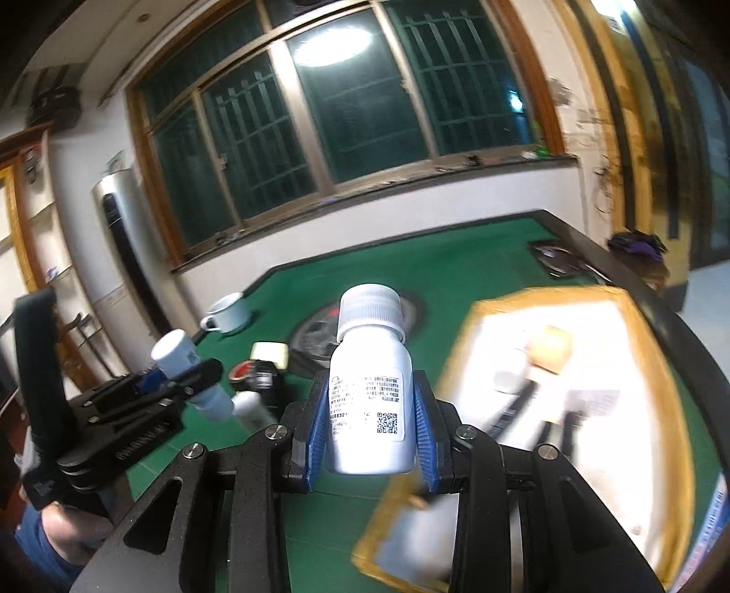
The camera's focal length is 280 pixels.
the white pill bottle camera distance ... 10 centimeters
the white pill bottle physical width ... 3 centimeters
